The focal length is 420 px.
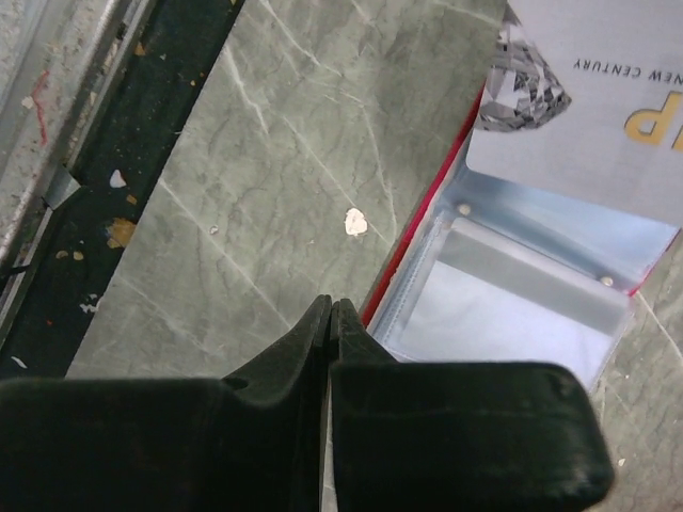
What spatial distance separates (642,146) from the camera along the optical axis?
0.103 m

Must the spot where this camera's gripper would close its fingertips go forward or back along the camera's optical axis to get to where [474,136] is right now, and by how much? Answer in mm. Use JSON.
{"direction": "back", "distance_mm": 28}

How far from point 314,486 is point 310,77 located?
5.13 inches

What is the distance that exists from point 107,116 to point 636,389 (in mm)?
263

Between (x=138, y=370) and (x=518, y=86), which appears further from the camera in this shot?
(x=138, y=370)

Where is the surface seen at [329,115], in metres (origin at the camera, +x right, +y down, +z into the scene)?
(-0.008, -0.051, 0.155)

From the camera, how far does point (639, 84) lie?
0.324 feet

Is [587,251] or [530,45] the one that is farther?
[587,251]

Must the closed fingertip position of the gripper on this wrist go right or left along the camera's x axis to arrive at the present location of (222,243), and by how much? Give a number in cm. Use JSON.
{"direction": "left", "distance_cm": 4.6}

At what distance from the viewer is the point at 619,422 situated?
0.201 meters

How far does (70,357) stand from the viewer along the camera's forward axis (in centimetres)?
18.7

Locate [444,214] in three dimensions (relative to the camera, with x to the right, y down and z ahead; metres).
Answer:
(0.036, -0.014, 0.158)

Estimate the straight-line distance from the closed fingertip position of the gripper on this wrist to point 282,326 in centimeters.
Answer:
3.7

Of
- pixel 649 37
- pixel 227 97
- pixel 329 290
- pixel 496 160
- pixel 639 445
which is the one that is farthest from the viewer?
pixel 639 445

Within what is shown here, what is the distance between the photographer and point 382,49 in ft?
0.495

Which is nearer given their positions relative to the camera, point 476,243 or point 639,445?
point 476,243

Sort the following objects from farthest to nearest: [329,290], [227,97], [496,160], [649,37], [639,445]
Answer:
1. [639,445]
2. [329,290]
3. [227,97]
4. [496,160]
5. [649,37]

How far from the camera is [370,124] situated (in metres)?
0.157

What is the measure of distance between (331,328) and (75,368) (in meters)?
0.124

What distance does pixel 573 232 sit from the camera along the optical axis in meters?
0.164

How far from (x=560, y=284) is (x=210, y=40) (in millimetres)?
166

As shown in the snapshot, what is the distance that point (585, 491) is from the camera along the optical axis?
0.029m

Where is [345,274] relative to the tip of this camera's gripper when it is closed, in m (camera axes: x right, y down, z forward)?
(0.001, -0.008, 0.021)

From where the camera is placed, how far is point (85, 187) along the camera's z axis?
16.9 centimetres

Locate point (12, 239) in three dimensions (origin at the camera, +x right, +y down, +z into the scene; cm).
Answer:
(-12.7, -0.5, 15.6)

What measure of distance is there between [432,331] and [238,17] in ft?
0.439

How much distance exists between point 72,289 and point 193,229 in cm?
6.7
